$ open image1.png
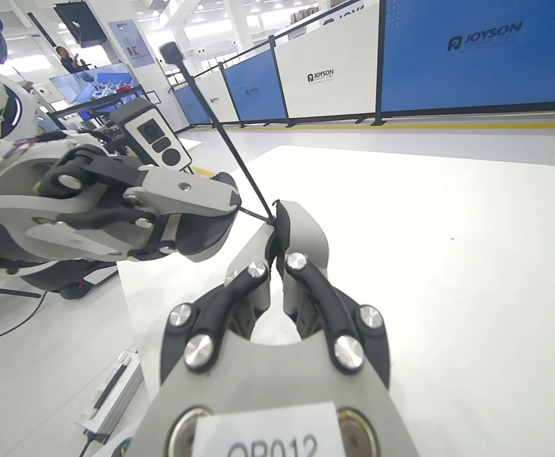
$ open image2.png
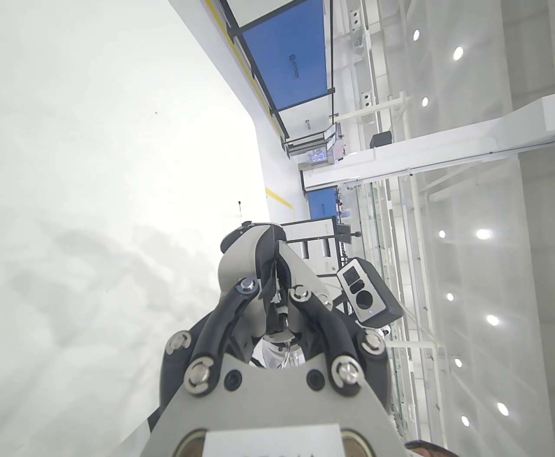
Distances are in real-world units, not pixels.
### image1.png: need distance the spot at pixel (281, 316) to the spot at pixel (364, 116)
Around 2.611 m

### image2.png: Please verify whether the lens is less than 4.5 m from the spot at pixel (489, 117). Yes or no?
Yes

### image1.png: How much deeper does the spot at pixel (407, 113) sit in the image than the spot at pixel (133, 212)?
Around 1.900 m

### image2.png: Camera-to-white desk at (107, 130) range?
Around 0.211 m

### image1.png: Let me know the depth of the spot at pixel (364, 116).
Around 2.268 m

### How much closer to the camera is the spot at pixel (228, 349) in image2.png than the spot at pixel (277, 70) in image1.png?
2.533 m

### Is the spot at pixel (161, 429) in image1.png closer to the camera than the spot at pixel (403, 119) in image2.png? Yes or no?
Yes

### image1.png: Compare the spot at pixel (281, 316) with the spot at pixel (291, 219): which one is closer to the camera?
The spot at pixel (291, 219)

